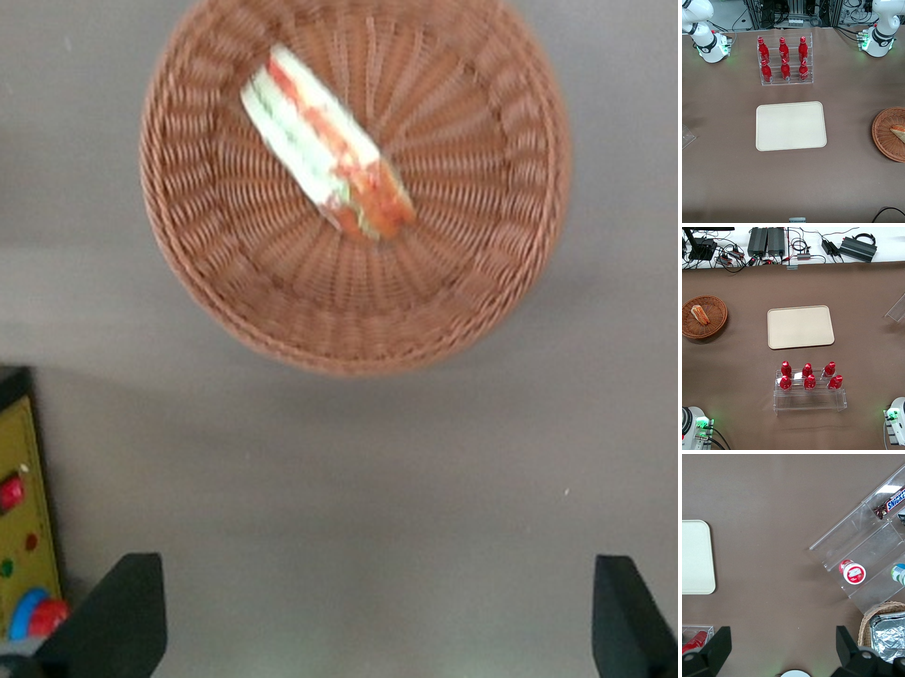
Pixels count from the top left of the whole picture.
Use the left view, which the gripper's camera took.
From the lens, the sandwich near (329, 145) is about 45.3 cm away.
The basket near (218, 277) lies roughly 40.9 cm from the fingertips.
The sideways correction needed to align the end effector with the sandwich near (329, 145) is 5.4 cm left.
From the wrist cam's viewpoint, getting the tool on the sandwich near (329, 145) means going up.
